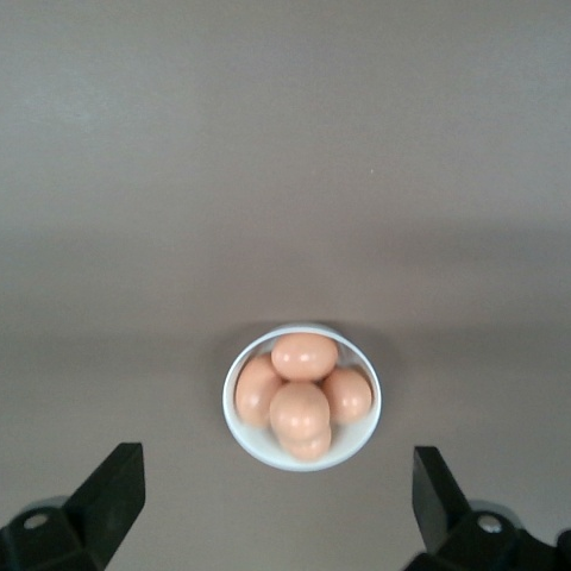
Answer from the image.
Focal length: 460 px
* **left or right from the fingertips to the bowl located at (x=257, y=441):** Left.
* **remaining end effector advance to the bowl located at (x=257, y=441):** 19 centimetres.
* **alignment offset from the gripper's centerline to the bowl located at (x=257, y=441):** Left by 3 centimetres and down by 9 centimetres.
